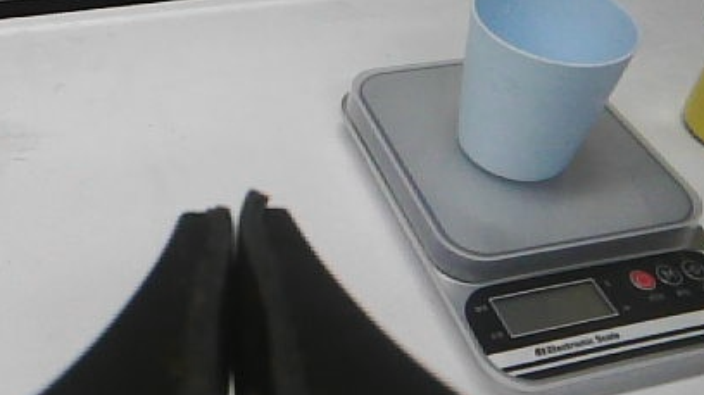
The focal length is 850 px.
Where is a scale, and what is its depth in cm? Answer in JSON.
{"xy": [582, 276], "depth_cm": 39.9}
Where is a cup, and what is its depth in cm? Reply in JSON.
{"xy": [551, 43], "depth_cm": 42.7}
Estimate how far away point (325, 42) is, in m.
0.572
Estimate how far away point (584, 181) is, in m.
0.428
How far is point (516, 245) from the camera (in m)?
0.392
